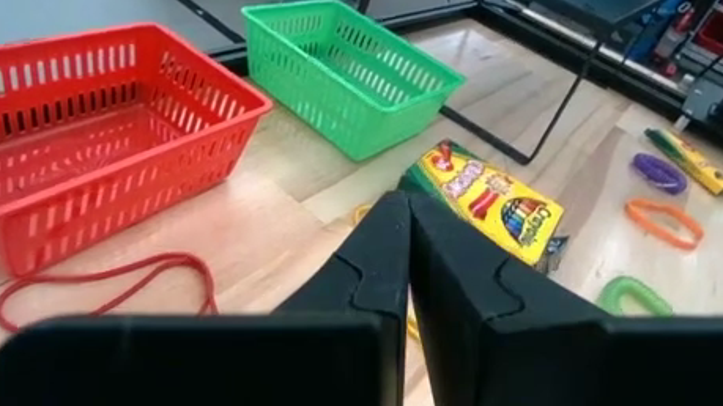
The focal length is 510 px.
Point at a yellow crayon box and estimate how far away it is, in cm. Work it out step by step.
Location: (495, 200)
Edge pixels: (419, 159), (549, 237)
Span in the image = √((549 − 419)² + (237 − 159)²) = 152 px
Actual span ≈ 9.6 cm
Depth = focal length × actual span / span in the image = 510 × 9.6 / 152 = 32.2 cm
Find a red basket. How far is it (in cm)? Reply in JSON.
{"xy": [60, 134], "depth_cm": 29.8}
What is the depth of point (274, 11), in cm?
40.9
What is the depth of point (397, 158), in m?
0.388
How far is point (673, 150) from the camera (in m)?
0.543
